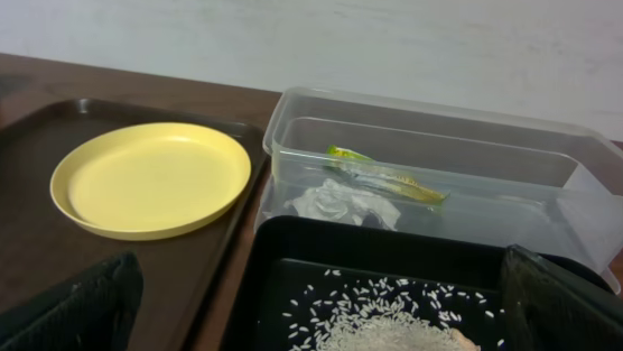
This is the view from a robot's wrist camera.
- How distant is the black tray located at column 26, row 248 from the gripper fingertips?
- 30.7 centimetres
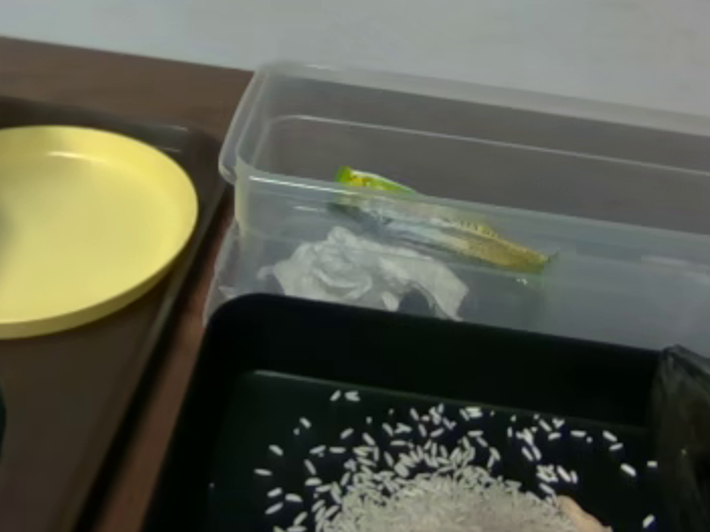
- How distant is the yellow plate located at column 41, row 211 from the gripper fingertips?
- 33.8 centimetres
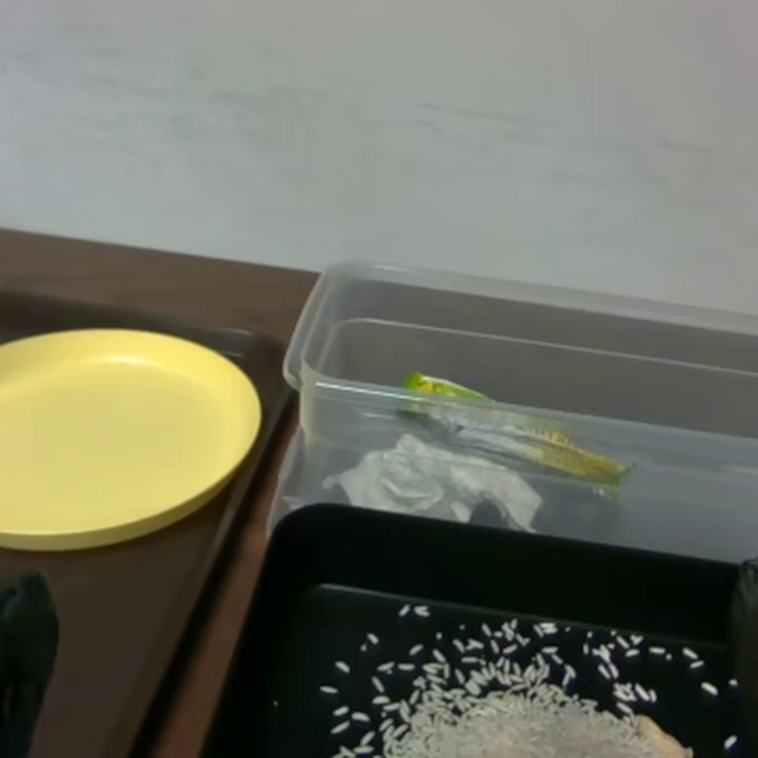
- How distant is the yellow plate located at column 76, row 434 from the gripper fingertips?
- 32.8 centimetres
